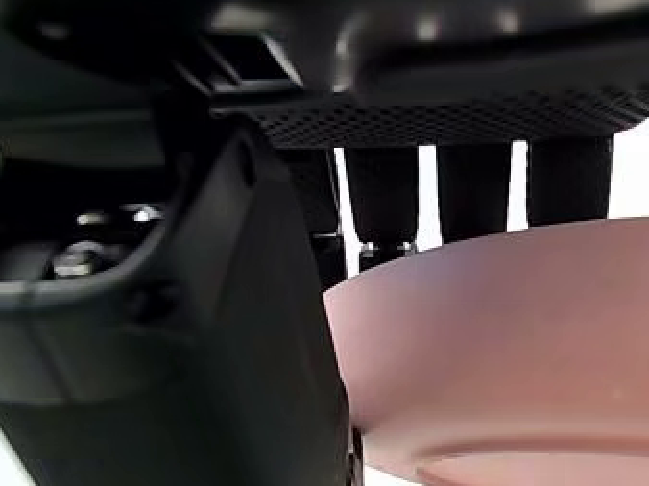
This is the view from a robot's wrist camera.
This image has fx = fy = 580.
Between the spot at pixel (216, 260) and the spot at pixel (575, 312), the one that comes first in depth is the spot at pixel (216, 260).
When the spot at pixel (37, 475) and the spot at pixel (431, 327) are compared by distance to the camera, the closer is the spot at pixel (37, 475).
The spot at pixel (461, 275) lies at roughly 3.2 inches from the camera.
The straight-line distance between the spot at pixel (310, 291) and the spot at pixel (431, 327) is 1.0 inches.
